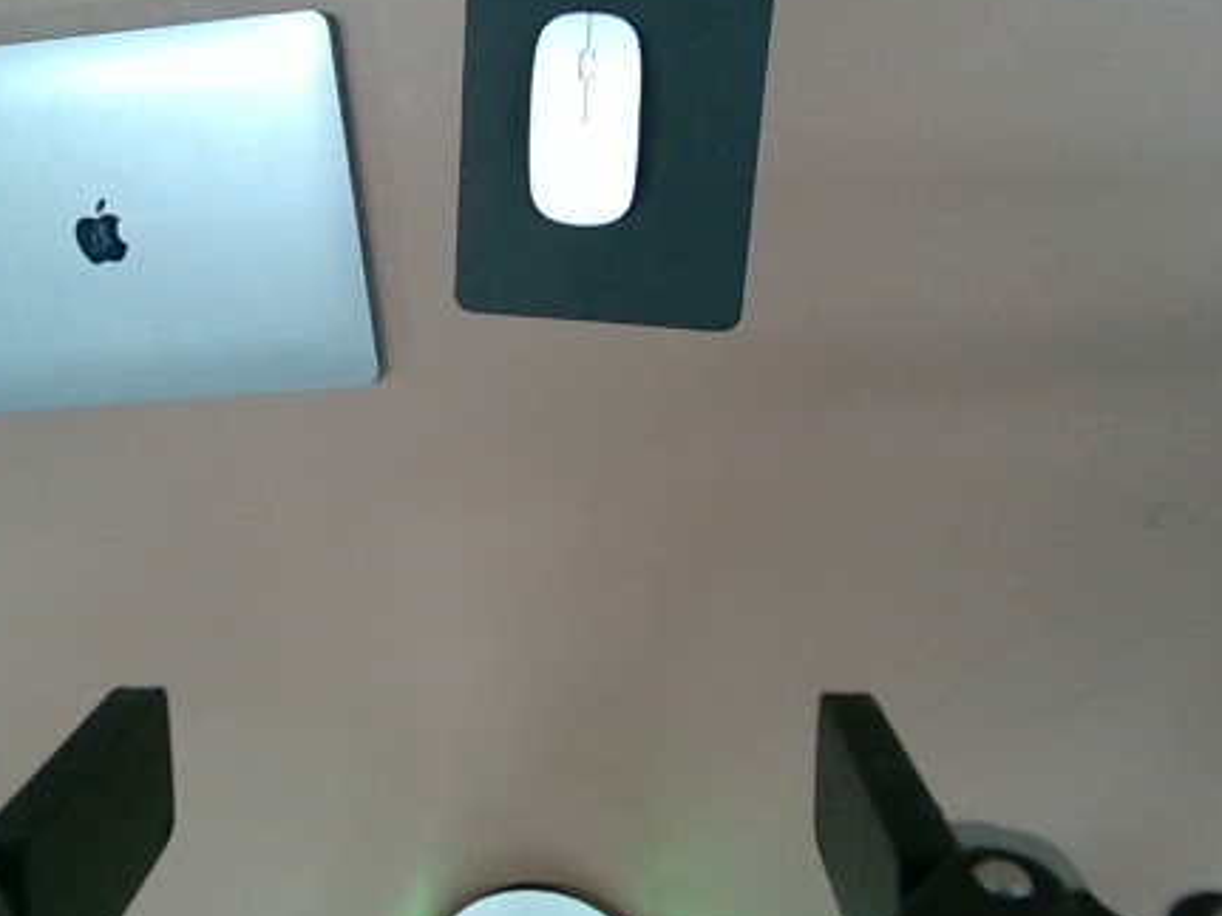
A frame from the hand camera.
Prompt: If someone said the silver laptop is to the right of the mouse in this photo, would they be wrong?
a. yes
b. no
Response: a. yes

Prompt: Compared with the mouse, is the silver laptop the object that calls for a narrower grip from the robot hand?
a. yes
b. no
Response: b. no

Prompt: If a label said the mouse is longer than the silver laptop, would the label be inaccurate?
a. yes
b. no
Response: a. yes

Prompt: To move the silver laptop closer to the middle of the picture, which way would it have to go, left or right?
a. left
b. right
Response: b. right

